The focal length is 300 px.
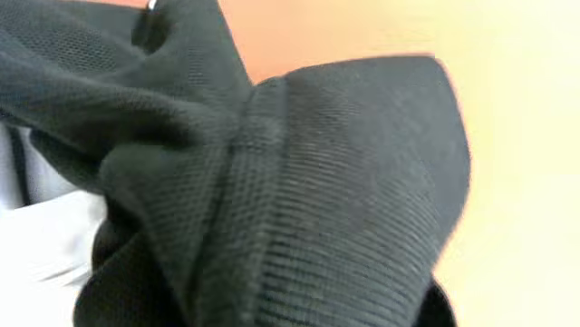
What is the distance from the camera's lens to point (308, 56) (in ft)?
0.710

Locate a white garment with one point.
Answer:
(45, 228)

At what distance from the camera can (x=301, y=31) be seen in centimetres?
21.3

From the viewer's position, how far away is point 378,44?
8.10 inches

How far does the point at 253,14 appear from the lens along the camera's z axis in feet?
0.716

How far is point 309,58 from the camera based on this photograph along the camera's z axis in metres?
0.217

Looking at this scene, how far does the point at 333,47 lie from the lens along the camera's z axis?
0.210 m

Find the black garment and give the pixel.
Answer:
(344,200)

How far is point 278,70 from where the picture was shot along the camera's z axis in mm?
228
